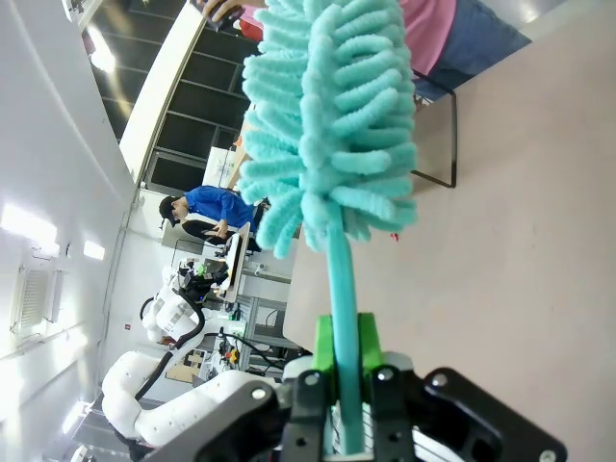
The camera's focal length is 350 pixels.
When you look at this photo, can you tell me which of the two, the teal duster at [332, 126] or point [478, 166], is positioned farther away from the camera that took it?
point [478, 166]
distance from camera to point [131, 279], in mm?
6097
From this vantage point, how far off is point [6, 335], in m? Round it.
2.08
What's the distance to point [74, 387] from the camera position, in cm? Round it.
426
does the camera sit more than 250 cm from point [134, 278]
Yes.
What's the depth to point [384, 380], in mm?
103
